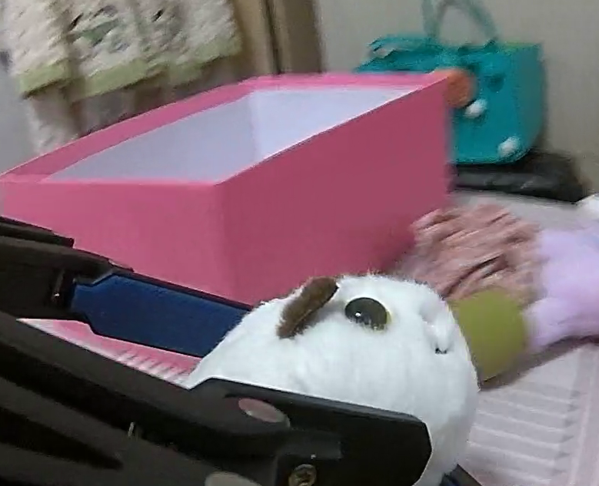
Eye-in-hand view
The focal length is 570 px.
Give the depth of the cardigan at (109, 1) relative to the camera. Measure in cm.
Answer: 111.8
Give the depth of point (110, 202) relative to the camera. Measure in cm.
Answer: 26.1
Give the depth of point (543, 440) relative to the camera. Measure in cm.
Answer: 21.8
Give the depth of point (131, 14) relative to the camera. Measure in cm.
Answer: 116.1
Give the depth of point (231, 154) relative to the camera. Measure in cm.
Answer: 53.3
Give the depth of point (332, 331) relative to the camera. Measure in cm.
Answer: 11.7
